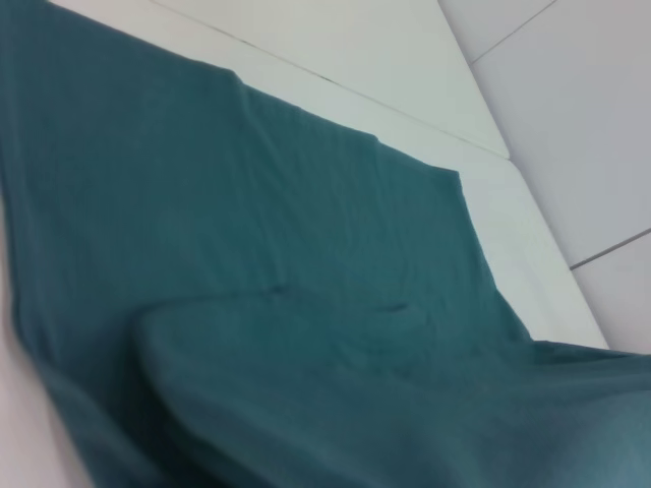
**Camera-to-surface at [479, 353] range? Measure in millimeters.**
574 mm

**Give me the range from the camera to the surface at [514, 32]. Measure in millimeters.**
1028 mm

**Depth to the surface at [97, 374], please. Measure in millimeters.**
300 mm

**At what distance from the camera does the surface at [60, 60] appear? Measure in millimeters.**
372 mm

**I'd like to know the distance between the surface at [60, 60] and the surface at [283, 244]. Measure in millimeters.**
183 mm

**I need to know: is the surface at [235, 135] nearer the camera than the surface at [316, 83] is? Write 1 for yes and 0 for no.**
1

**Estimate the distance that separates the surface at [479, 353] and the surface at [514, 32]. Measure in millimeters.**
664 mm

